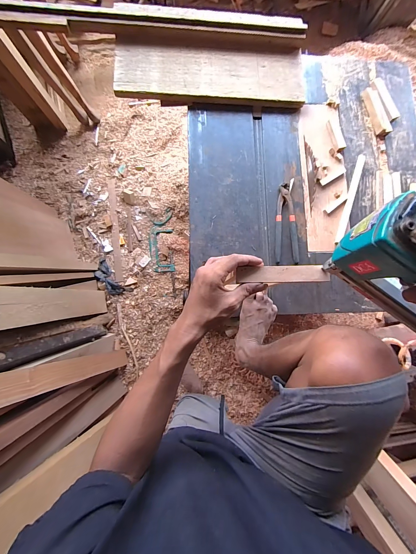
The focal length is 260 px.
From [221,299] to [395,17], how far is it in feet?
8.355

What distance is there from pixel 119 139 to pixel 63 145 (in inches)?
13.93

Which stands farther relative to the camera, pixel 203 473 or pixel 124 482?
pixel 203 473

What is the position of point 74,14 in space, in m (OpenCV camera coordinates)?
(-0.352, -0.694, 0.674)

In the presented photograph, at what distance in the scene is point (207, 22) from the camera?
2.409 ft

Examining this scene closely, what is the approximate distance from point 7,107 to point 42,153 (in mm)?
352

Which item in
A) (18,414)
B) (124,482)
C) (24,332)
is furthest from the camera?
(24,332)

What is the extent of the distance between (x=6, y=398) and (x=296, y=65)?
1.192 metres

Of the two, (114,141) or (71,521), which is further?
(114,141)

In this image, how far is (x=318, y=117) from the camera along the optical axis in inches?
30.16

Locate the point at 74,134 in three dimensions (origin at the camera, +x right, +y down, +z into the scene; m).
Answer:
(-0.803, -0.856, 1.533)

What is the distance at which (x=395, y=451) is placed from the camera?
1426 millimetres

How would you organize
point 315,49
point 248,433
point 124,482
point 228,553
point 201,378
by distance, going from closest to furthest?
1. point 228,553
2. point 124,482
3. point 248,433
4. point 201,378
5. point 315,49

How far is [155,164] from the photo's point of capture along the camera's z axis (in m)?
1.397

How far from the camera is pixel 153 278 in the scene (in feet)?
4.365

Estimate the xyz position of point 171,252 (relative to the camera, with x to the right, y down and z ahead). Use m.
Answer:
(-0.189, -0.125, 1.317)

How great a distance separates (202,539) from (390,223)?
33.8 centimetres

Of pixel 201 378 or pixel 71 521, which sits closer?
pixel 71 521

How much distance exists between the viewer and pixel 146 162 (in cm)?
139.8

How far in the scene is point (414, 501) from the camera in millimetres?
719

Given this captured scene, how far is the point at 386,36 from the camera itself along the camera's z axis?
1.776 m

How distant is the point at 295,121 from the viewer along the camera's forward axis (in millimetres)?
759

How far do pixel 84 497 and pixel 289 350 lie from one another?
30.9 cm
